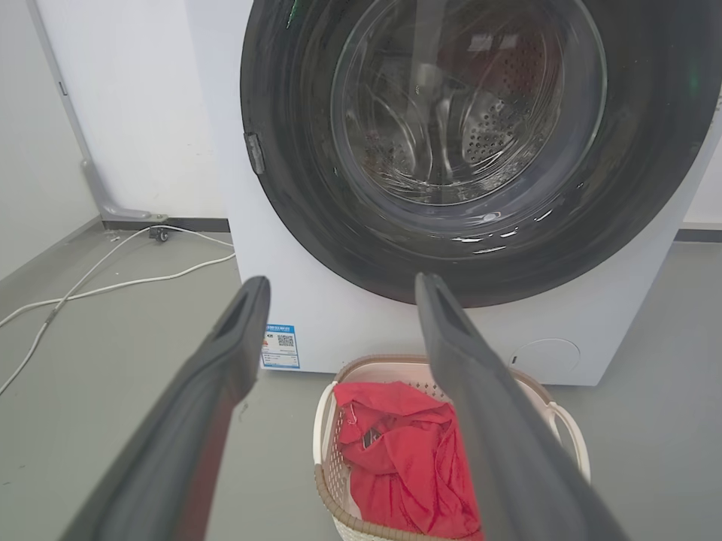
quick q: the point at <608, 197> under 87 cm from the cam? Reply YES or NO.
YES
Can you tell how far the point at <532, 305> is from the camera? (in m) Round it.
0.55 m
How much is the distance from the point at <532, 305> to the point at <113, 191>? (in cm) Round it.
125 cm
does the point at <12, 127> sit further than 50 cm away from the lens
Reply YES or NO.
YES
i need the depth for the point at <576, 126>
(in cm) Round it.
43 cm
